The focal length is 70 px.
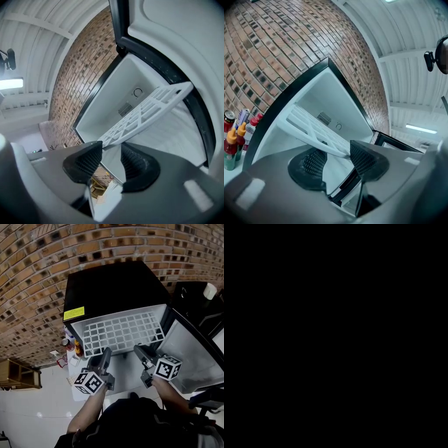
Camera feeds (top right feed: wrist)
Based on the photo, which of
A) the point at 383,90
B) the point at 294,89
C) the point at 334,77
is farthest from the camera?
the point at 383,90

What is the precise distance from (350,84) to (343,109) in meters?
0.474

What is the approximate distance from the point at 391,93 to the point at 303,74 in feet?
7.805

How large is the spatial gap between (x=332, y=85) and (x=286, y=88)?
0.118 meters

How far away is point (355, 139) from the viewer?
1.196 ft

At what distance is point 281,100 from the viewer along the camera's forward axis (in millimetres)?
101

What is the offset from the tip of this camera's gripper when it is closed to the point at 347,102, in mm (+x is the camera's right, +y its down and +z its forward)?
(27, -80, 106)

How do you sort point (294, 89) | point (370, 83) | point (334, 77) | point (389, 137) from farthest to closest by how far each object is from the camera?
1. point (370, 83)
2. point (389, 137)
3. point (334, 77)
4. point (294, 89)

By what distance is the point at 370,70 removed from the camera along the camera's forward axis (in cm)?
82.5

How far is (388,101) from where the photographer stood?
1.568 meters

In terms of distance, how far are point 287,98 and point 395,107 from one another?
8.444ft

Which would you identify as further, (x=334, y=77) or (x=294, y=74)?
(x=294, y=74)

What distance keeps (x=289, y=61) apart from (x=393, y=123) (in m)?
4.008

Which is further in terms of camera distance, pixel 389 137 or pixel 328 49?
pixel 328 49

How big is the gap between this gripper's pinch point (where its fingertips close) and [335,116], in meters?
0.309

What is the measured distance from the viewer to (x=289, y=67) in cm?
32.6

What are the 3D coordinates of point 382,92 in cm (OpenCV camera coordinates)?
(102.0, -42.9, 122.0)

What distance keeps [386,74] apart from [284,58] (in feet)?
6.604

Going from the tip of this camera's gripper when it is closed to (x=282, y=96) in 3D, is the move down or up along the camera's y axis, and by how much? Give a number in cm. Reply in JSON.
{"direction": "up", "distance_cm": 7.8}

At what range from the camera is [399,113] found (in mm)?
1951

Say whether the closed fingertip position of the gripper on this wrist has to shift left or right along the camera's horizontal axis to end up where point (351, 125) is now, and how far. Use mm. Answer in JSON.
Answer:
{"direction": "right", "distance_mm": 80}

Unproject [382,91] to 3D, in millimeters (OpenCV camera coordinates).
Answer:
(991, -439, 1197)

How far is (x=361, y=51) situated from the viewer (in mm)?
668

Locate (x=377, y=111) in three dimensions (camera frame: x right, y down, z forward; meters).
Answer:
(0.802, -0.001, 1.161)

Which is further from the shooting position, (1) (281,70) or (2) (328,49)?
(2) (328,49)

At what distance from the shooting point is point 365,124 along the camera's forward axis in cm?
27.6

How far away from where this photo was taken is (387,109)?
1600mm
